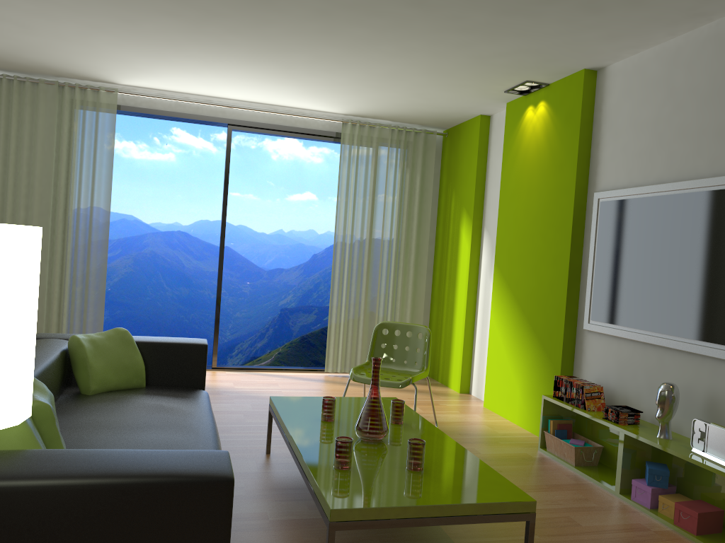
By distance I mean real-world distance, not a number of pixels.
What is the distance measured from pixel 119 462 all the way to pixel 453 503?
1216 mm

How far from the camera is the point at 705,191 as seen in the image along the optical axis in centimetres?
334

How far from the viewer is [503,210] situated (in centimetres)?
533

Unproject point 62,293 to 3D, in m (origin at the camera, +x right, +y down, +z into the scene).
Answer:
(-2.72, 0.20, 5.69)

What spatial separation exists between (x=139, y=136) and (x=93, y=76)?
21.1 ft

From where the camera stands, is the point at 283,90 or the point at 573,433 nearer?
the point at 573,433

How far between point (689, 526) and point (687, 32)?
8.73 ft

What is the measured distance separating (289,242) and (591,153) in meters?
8.67

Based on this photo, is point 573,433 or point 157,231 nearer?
point 573,433

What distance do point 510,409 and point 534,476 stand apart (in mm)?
1297

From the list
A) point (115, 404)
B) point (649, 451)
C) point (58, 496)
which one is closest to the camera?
point (58, 496)

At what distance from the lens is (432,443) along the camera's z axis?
3.05 meters

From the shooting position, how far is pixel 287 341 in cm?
1253

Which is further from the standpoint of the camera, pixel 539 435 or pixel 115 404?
pixel 539 435

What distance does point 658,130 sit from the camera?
3.75m

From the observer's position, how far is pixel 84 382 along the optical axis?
339 cm

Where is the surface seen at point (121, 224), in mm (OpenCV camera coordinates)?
(-4436, -866, 11553)

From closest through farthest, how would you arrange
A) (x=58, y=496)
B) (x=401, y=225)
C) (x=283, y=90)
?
(x=58, y=496) → (x=283, y=90) → (x=401, y=225)

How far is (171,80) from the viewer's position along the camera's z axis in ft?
17.8

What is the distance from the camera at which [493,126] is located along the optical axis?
19.1ft

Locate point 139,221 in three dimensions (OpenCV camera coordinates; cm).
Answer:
(-415, -93, 1169)

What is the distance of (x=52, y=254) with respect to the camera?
18.6 feet

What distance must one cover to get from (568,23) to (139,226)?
9726 mm
